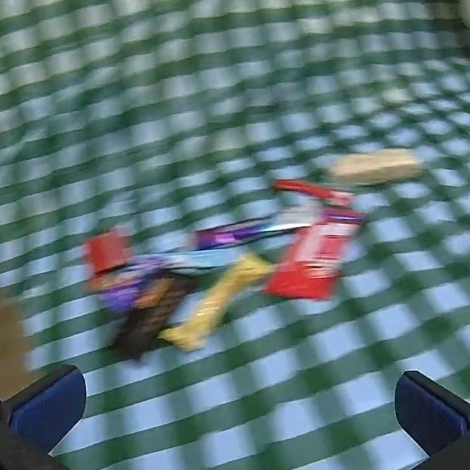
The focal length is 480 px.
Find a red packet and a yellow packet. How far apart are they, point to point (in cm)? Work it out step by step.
Red packet: pixel (307, 271), depth ~ 46.6 cm
Yellow packet: pixel (250, 268), depth ~ 46.8 cm
Difference across the image ~ 5.6 cm
Depth difference = 46.8 - 46.6 = 0.2 cm
Total distance = sqrt(difference across the image**2 + depth difference**2) = sqrt(5.6**2 + 0.2**2) = 5.6 cm
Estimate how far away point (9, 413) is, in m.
0.092
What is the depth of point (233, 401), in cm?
37.4
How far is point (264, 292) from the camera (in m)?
0.463
